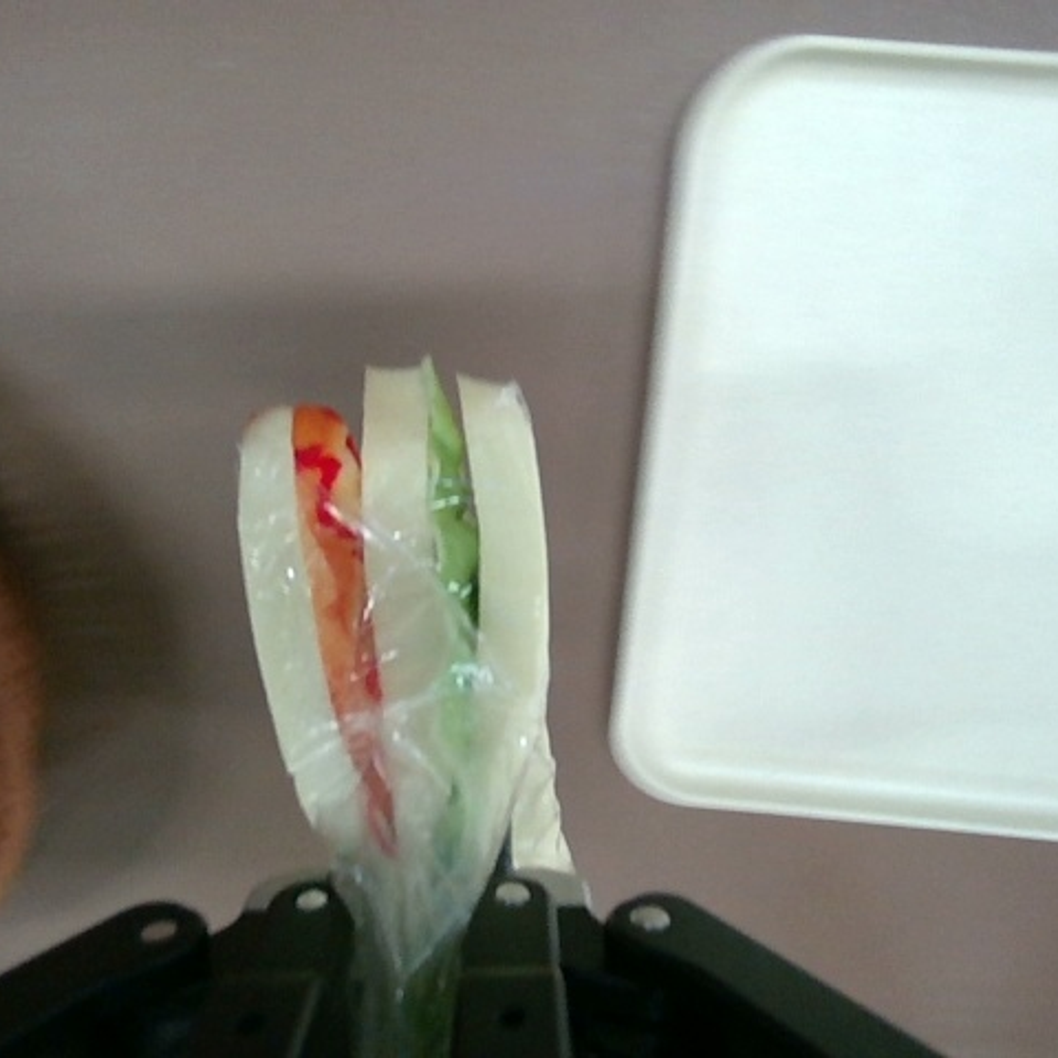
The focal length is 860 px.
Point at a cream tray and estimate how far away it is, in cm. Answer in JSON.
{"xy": [959, 444], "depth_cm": 28.9}
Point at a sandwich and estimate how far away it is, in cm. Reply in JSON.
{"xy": [395, 642], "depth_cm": 14.0}
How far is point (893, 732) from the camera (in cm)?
33.0
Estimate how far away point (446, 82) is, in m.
0.26
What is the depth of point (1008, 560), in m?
0.30
